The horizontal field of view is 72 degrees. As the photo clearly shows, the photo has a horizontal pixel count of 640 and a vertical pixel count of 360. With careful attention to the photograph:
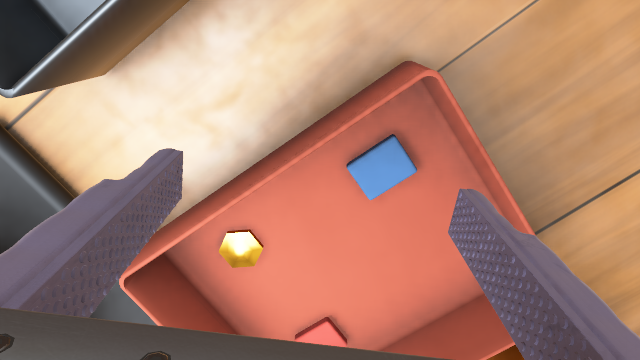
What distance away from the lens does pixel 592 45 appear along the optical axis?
0.274 m

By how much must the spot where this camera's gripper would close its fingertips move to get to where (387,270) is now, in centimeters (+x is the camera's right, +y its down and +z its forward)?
(5.0, 6.0, 11.5)

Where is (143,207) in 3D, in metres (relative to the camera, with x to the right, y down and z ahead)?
(-0.062, 0.010, 0.155)

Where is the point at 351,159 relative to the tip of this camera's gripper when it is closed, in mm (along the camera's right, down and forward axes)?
(21, -20, 86)

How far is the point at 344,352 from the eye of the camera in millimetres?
76

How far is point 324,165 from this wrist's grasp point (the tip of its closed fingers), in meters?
0.089

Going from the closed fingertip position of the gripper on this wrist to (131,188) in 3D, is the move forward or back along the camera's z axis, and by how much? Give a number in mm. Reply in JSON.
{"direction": "back", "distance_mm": 55}

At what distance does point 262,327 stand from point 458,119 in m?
0.216

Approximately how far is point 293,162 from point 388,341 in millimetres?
186

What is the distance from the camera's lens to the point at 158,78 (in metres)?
0.280

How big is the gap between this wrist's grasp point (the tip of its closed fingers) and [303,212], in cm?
10.1

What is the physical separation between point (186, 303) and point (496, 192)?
0.219 meters

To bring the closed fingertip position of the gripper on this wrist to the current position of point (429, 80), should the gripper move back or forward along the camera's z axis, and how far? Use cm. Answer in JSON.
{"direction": "forward", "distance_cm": 3.9}

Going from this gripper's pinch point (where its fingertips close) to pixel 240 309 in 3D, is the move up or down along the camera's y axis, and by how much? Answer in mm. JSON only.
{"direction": "down", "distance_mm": 93}

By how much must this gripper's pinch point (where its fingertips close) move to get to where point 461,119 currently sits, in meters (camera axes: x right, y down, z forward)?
(0.074, -0.038, 0.021)

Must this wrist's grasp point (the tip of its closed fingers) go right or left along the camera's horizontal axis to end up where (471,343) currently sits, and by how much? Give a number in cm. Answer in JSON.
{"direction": "right", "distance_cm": 10.2}

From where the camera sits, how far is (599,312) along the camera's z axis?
0.120m

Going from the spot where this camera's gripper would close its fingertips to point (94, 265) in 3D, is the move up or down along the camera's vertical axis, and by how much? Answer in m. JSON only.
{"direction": "down", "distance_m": 0.018}

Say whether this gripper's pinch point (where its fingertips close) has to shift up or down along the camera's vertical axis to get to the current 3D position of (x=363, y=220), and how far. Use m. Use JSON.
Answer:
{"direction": "down", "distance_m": 0.022}

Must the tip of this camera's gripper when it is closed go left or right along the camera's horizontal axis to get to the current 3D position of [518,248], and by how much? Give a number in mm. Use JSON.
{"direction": "right", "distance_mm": 69}
